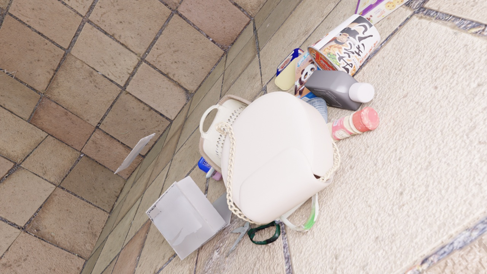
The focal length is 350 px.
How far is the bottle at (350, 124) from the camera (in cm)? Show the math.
Endpoints: (329, 130), (378, 115)
Real span: about 9.6 cm
Span in pixels = sqrt((378 - 329)^2 + (130 - 115)^2) = 51 px
Depth = focal length * real span / span in pixels = 350 * 9.6 / 51 = 65.9 cm
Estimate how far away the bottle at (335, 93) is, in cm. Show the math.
Endpoints: (312, 73), (370, 101)
Real span: about 13.0 cm
Span in pixels = sqrt((370 - 312)^2 + (101 - 73)^2) = 64 px
Depth = focal length * real span / span in pixels = 350 * 13.0 / 64 = 71.1 cm
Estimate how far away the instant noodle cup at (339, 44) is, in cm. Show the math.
Endpoints: (320, 69), (376, 28)
Real span: about 15.5 cm
Span in pixels = sqrt((376 - 320)^2 + (69 - 28)^2) = 69 px
Depth = focal length * real span / span in pixels = 350 * 15.5 / 69 = 78.6 cm
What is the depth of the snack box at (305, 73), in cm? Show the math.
Endpoints: (308, 52), (304, 100)
Real span: about 12.8 cm
Span in pixels = sqrt((308 - 304)^2 + (100 - 52)^2) = 48 px
Depth = focal length * real span / span in pixels = 350 * 12.8 / 48 = 93.3 cm
